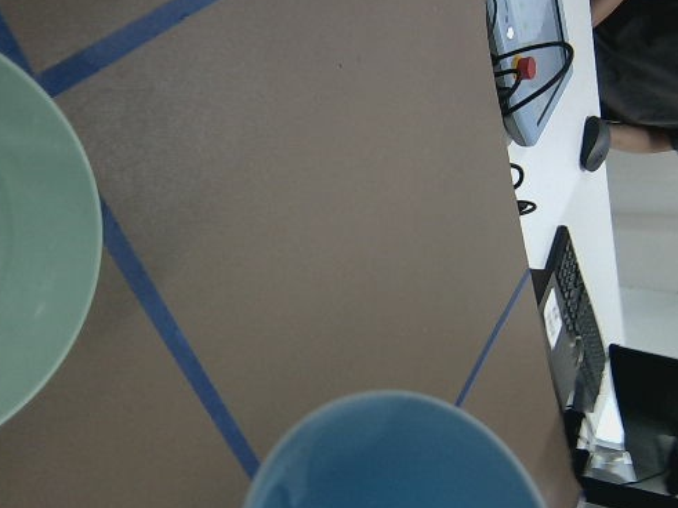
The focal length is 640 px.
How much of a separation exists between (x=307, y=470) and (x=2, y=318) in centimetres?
12.1

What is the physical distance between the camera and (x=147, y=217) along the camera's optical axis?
292mm

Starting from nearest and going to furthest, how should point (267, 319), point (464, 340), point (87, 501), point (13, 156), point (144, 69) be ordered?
point (13, 156) → point (87, 501) → point (144, 69) → point (267, 319) → point (464, 340)

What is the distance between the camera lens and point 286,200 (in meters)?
0.360

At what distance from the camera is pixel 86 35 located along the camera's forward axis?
0.890ft

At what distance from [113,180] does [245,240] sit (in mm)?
80

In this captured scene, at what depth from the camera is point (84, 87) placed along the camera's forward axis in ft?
0.888

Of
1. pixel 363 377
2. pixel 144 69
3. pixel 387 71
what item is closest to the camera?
pixel 144 69

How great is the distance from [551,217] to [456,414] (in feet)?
2.393

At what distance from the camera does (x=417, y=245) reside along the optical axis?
1.500 ft

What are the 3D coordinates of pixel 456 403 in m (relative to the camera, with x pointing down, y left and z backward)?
(0.114, -0.089, -0.488)

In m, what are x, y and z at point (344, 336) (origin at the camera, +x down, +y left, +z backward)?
(0.051, -0.003, -0.394)

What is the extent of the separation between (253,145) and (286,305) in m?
0.090

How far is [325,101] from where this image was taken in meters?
0.388

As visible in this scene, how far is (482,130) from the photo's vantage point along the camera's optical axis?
0.535 meters

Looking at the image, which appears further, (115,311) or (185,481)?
(185,481)

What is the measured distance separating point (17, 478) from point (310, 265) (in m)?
0.185

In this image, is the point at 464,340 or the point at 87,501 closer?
the point at 87,501

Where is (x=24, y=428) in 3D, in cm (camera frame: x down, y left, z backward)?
(6.8, 12.3, -24.7)

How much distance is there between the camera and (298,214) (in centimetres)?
36.8

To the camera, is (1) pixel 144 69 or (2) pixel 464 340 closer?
(1) pixel 144 69

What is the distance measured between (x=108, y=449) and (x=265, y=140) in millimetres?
175

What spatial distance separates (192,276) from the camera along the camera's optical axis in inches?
12.22
